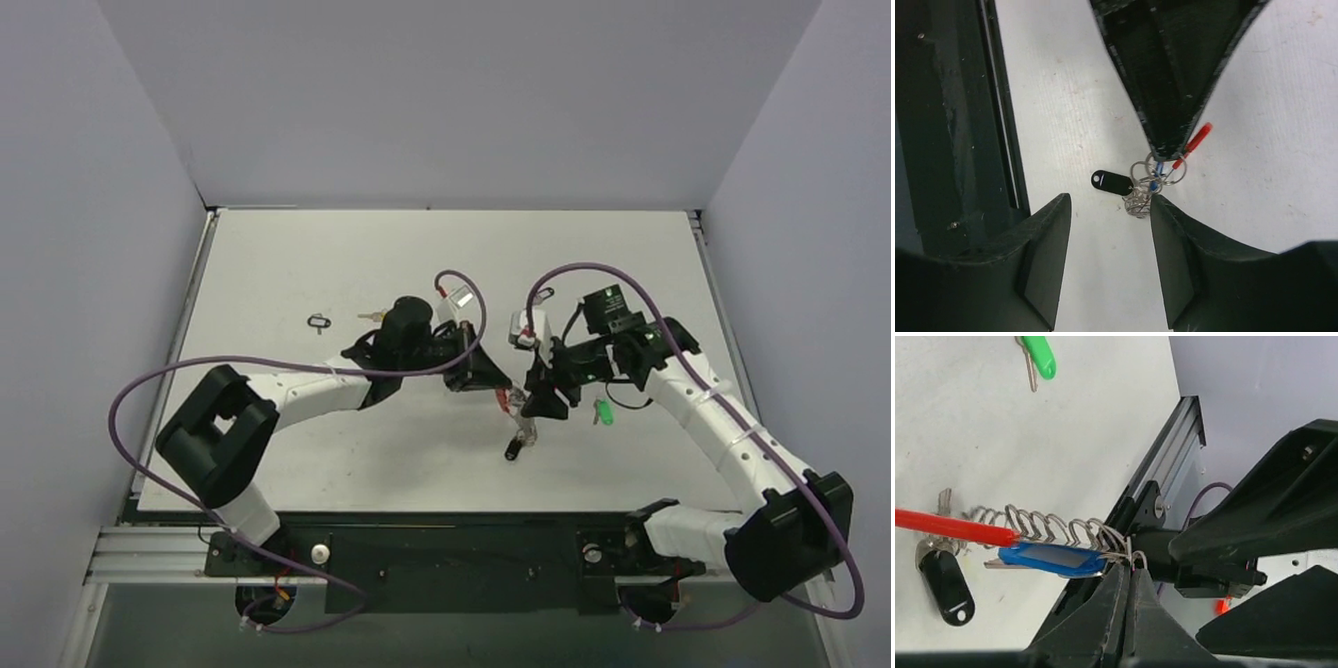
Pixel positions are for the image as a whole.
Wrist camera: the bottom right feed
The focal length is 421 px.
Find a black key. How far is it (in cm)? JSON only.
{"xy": [945, 584], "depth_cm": 24.9}
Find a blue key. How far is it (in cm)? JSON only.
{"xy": [1049, 559], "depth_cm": 17.4}
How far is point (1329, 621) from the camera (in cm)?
17.8
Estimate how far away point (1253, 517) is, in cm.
16.4
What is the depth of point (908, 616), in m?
0.240
